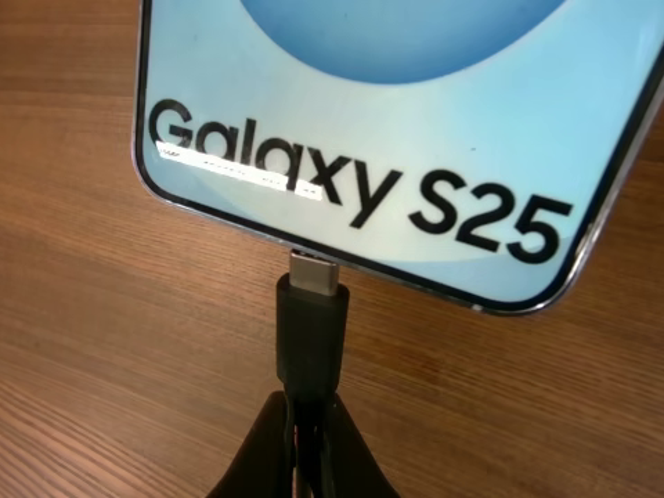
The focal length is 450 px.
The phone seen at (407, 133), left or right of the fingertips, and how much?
right 1.4 cm
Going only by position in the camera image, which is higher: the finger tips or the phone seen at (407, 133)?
the phone seen at (407, 133)
